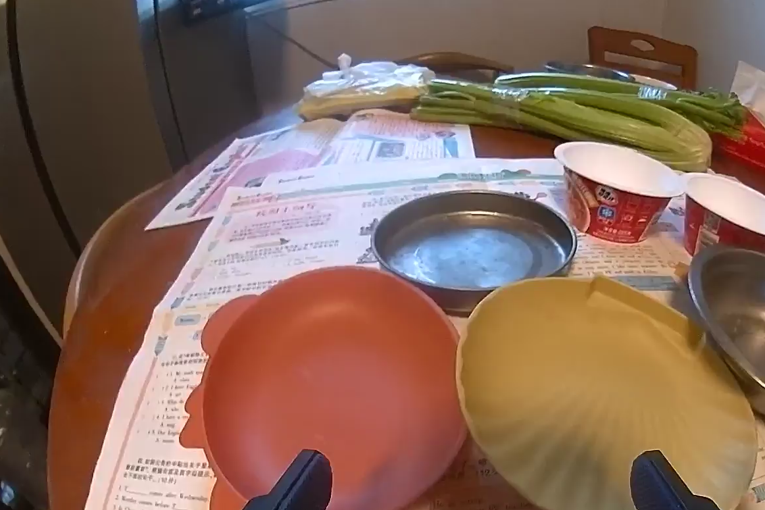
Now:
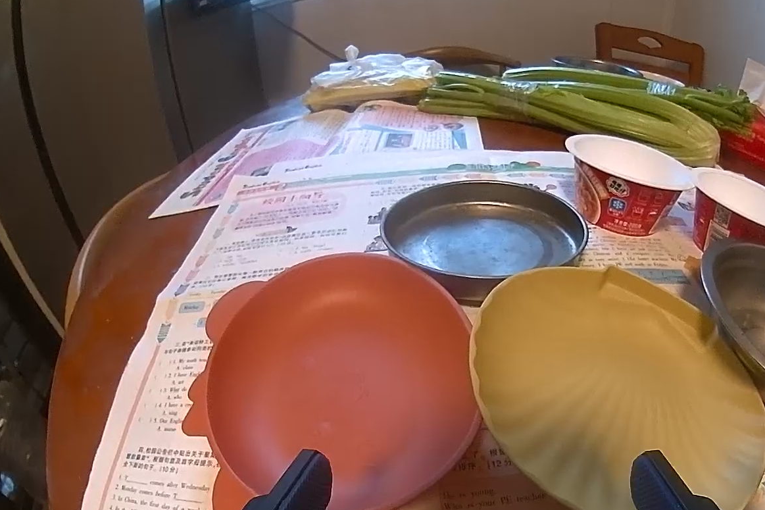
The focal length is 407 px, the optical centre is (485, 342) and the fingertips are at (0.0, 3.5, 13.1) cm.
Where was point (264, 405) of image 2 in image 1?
[259, 416]
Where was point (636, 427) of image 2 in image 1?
[624, 435]
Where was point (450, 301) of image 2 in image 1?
[438, 313]
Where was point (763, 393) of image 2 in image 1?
[751, 400]
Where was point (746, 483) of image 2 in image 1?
[734, 489]
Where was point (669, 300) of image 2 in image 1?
[657, 308]
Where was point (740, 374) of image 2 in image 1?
[728, 380]
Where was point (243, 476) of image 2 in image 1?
[239, 486]
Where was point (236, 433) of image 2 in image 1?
[232, 444]
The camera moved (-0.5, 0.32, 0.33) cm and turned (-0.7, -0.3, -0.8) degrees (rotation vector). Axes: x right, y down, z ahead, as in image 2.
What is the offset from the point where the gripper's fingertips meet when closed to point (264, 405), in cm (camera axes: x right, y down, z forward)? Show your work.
In image 1: (259, 416)
Lens distortion: too large to triangulate
Depth by eye: about 17.7 cm
Right of the camera: about -10.8 cm
Down from the camera: about 3.1 cm
From the fingertips = (right, down, depth) - fingertips = (-10.8, 3.1, 17.7) - (0.0, 3.5, 13.1) = (-10.8, -0.4, 4.6) cm
Between the fingers? no
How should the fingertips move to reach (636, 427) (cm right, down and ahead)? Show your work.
In image 1: (624, 435)
Lens distortion: too large to triangulate
Depth by eye: about 17.7 cm
Right of the camera: about 7.0 cm
Down from the camera: about 3.9 cm
From the fingertips = (right, down, depth) - fingertips = (7.0, 3.9, 17.7) - (0.0, 3.5, 13.1) = (7.0, 0.4, 4.6) cm
Between the fingers? no
